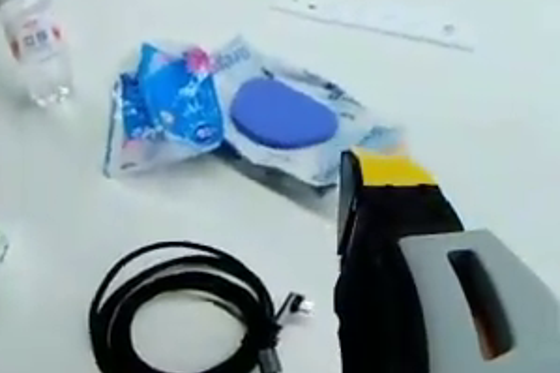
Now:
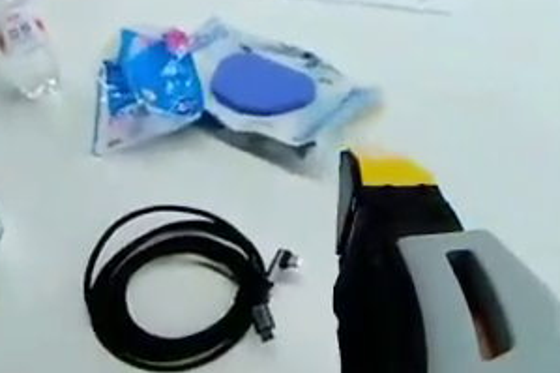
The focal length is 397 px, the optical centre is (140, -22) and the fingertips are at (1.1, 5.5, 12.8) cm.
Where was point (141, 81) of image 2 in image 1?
[159, 102]
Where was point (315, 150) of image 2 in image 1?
[332, 189]
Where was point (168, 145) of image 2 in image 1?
[183, 172]
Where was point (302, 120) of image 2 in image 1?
[322, 157]
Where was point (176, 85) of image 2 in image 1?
[196, 109]
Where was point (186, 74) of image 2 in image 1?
[206, 98]
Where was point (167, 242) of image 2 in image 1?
[177, 277]
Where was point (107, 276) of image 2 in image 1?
[113, 307]
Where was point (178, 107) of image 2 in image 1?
[197, 134]
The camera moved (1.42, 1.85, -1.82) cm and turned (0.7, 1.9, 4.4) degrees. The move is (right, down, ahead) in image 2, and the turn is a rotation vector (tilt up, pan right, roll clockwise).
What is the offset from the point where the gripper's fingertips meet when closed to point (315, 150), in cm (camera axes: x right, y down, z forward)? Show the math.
Match in image 1: (332, 189)
Lens distortion: too large to triangulate
Estimated depth ≈ 26.6 cm
Right of the camera ≈ 13.6 cm
Down from the camera ≈ 13.4 cm
From the fingertips = (right, down, depth) - fingertips = (13.6, 13.4, 26.6) - (1.1, 5.5, 12.8) = (12.5, 7.9, 13.8) cm
Is that point where the fingertips would close? no
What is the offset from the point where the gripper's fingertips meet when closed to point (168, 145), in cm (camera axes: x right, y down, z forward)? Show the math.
Match in image 1: (183, 172)
Lens distortion: too large to triangulate
Estimated depth ≈ 31.8 cm
Right of the camera ≈ 2.4 cm
Down from the camera ≈ 14.3 cm
From the fingertips = (right, down, depth) - fingertips = (2.4, 14.3, 31.8) - (1.1, 5.5, 12.8) = (1.3, 8.8, 19.0) cm
Is that point where the fingertips would close? no
